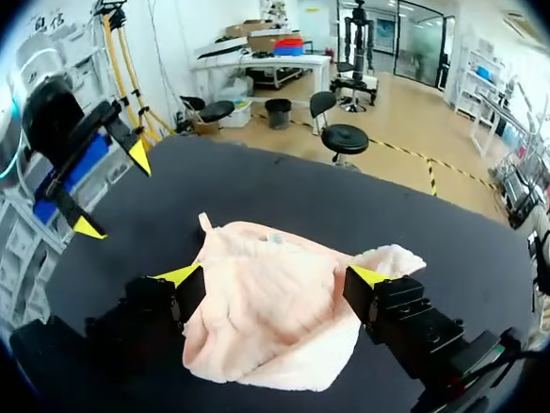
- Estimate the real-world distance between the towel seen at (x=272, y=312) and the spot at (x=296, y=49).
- around 2.0 m
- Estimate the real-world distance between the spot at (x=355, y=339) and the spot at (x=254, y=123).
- around 2.2 m
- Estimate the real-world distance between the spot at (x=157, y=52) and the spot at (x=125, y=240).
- around 2.2 m
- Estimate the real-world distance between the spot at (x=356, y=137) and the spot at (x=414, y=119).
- around 1.7 m
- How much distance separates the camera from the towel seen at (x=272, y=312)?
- around 0.2 m
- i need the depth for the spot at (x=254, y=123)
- around 2.1 m
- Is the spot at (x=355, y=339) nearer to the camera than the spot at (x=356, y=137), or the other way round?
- the spot at (x=355, y=339)
